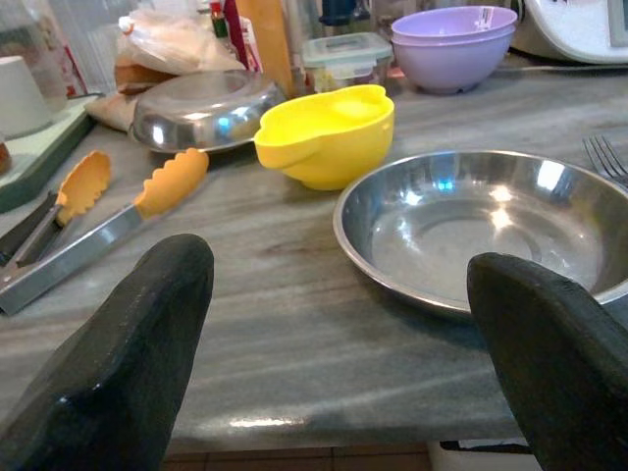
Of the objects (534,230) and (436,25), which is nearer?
(534,230)

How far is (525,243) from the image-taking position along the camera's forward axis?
226mm

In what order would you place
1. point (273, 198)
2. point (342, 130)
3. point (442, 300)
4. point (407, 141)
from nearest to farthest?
point (442, 300) < point (342, 130) < point (273, 198) < point (407, 141)

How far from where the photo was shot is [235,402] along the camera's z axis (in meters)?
0.176

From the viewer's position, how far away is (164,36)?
1.475 feet

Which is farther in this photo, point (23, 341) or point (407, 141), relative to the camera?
point (407, 141)

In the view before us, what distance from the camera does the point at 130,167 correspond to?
16.24 inches

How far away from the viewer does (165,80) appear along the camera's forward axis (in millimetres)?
475

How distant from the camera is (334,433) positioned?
0.534 feet

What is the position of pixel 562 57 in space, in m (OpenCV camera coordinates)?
(0.289, -0.209, 0.470)

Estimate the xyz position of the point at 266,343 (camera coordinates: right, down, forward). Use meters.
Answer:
(-0.026, 0.055, 0.201)

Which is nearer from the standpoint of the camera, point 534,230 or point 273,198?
point 534,230

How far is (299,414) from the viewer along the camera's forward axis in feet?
0.552

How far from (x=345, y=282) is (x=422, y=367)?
0.219ft

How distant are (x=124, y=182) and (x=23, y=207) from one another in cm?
9.1

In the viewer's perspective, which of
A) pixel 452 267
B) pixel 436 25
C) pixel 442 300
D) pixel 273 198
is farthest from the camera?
pixel 436 25

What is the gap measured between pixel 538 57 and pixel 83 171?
56.1 cm

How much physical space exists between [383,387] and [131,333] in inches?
5.30

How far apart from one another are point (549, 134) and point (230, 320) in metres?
0.315

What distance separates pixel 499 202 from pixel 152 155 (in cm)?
34.6

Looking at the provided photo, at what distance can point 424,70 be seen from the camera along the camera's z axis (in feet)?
1.496

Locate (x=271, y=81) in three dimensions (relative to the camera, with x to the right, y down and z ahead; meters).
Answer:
(-0.050, -0.163, 0.425)

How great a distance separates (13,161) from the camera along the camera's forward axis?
16.35 inches
